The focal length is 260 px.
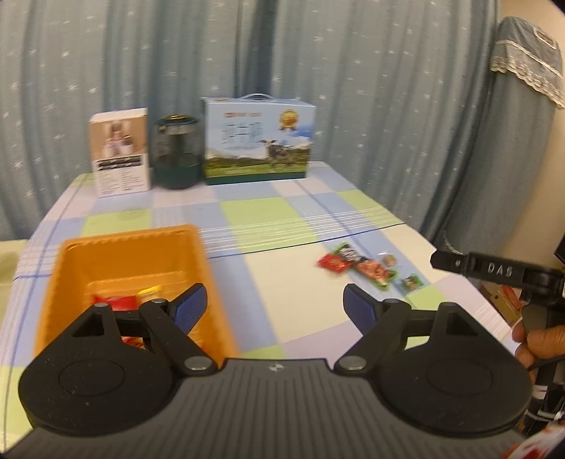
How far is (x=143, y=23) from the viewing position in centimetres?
51.0

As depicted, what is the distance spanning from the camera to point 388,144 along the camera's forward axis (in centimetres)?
110.2

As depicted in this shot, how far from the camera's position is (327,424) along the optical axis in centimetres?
4.0

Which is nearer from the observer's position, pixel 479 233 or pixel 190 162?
pixel 190 162

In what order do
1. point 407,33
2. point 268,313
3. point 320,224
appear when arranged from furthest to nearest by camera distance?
point 407,33 → point 320,224 → point 268,313

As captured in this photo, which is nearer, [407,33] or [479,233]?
[407,33]

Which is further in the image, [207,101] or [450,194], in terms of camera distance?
[450,194]

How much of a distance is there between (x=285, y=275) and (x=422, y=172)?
1079 millimetres

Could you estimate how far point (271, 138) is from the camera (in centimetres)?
63.4

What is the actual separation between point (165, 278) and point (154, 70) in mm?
641

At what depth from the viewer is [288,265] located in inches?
16.74

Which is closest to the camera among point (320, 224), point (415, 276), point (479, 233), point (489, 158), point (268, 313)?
point (268, 313)

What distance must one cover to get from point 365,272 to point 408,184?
3.207 ft

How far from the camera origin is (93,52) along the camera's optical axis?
493 millimetres

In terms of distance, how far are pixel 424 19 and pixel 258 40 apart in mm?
776

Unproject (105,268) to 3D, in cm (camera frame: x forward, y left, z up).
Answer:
(32.9, 25.3, -6.8)

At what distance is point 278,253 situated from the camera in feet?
1.462

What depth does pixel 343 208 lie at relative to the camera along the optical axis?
60.5 centimetres

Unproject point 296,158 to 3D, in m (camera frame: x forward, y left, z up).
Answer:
(0.688, -0.053, 0.173)

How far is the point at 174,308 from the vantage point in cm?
10.0

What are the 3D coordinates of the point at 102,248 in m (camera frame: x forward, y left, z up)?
(0.319, 0.248, -0.036)

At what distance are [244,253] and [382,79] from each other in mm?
909

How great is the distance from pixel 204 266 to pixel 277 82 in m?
0.638
